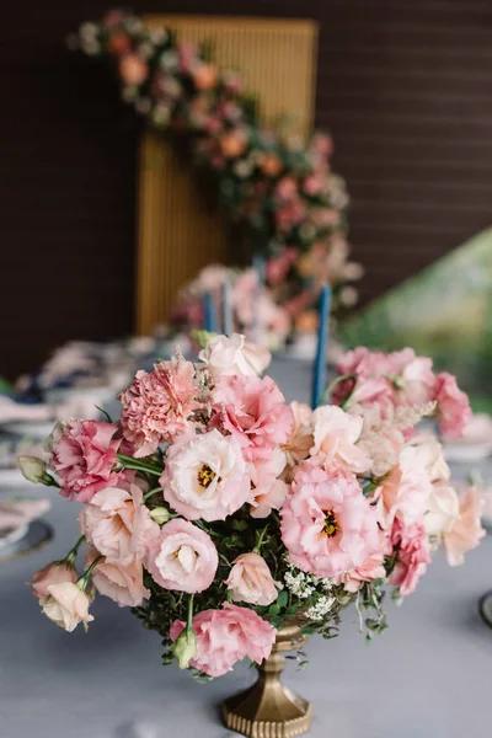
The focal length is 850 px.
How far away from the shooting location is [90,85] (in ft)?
18.0

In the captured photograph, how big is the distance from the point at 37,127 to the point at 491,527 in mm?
4793

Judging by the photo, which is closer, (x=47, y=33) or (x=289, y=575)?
(x=289, y=575)

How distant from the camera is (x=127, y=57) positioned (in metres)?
4.98

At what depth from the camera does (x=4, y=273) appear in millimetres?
5715

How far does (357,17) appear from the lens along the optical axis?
5430 mm

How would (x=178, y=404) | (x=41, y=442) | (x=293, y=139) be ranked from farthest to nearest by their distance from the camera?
1. (x=293, y=139)
2. (x=41, y=442)
3. (x=178, y=404)

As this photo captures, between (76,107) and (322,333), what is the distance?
479cm

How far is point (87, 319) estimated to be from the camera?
5711 millimetres

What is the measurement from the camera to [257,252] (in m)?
5.21

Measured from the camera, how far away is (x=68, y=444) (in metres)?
0.78

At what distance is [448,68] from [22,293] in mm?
3149

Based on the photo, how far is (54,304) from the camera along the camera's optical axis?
5719mm

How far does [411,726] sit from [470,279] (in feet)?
17.0

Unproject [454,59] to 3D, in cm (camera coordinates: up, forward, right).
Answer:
(198, 545, 133)

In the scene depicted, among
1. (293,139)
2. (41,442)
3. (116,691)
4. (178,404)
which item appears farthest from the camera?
(293,139)

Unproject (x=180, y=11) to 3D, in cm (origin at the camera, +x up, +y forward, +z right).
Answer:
(227, 541, -42)

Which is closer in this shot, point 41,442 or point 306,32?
point 41,442

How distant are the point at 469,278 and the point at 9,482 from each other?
15.0 ft

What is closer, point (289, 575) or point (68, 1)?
point (289, 575)

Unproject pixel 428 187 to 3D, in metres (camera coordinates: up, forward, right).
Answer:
(1.18, 5.54, 1.19)

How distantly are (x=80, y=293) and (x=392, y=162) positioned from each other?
222 cm

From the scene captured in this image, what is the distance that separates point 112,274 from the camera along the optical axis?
5652 mm
